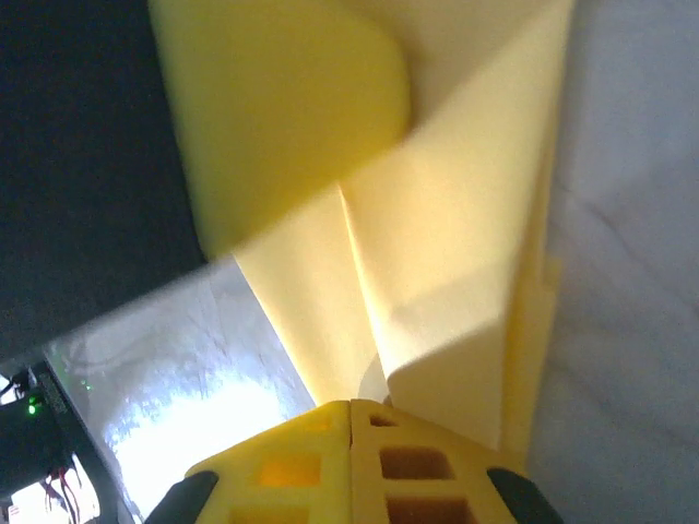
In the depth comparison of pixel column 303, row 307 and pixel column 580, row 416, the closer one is pixel column 580, row 416.
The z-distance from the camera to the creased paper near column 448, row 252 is 73 millimetres.
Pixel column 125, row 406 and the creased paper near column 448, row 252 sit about 200 millimetres from each other.
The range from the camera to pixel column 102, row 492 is 260 millimetres.
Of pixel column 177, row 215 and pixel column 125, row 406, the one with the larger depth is pixel column 125, row 406.
